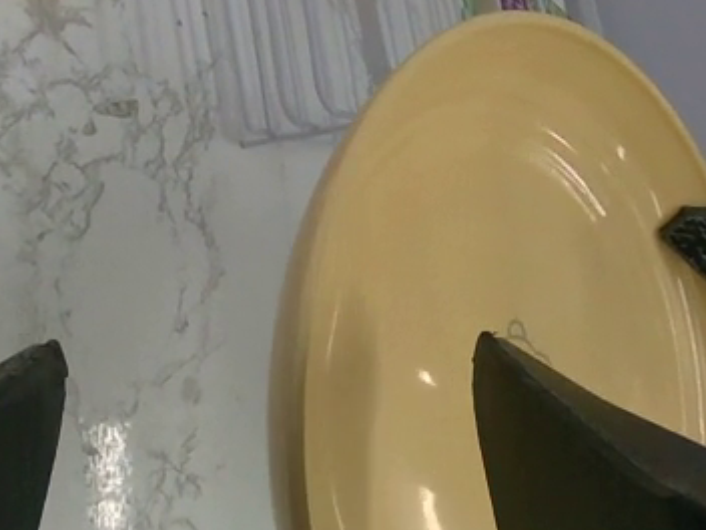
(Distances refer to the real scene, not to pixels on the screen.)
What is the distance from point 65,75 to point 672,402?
27.1cm

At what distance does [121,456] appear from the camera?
318 mm

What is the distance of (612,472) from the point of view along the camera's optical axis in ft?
0.288

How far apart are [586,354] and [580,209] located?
0.043m

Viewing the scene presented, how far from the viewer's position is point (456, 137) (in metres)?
0.203

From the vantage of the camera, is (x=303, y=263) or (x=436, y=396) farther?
(x=436, y=396)

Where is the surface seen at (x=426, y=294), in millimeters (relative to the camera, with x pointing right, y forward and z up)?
(17, 196, -7)

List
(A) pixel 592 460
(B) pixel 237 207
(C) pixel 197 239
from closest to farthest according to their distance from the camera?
(A) pixel 592 460
(C) pixel 197 239
(B) pixel 237 207

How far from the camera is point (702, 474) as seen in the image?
0.086m

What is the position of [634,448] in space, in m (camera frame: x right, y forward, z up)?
(0.032, 0.094, -0.021)

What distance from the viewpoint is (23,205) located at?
0.305 metres

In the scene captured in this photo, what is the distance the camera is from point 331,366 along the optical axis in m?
0.164

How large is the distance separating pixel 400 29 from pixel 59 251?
36.1cm

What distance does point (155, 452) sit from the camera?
1.093ft

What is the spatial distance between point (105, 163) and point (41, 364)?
0.231 metres

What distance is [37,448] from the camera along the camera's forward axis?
12.6 centimetres

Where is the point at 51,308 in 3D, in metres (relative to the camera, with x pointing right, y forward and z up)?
(-0.122, 0.306, -0.017)

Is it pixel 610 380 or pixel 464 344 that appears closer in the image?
pixel 464 344

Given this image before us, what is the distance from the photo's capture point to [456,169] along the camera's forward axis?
20.5 centimetres

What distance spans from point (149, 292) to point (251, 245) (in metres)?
0.076

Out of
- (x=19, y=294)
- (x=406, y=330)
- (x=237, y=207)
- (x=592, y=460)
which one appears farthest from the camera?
(x=237, y=207)

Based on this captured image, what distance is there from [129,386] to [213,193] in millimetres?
113

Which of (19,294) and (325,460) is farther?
(19,294)
